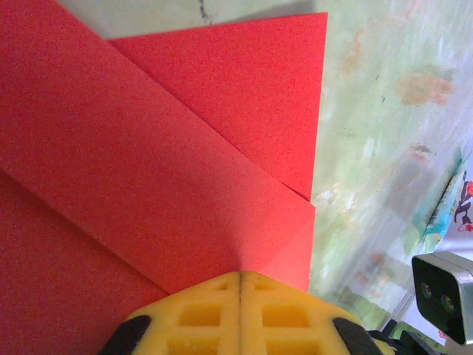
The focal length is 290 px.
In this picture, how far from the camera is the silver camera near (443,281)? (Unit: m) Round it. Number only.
0.17
